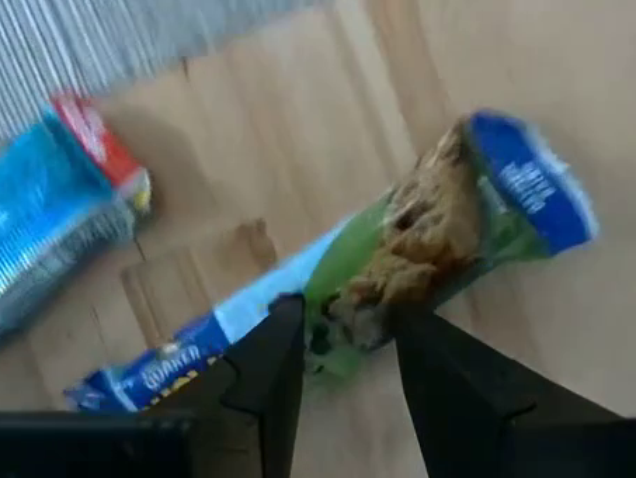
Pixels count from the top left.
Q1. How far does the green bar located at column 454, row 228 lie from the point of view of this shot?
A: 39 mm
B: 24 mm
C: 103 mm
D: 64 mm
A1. C

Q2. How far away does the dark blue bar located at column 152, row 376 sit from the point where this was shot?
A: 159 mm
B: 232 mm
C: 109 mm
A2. C

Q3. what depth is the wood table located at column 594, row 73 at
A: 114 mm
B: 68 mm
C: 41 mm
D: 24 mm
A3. A

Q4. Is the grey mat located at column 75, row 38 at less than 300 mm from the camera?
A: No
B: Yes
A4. B

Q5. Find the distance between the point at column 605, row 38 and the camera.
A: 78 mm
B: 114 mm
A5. B

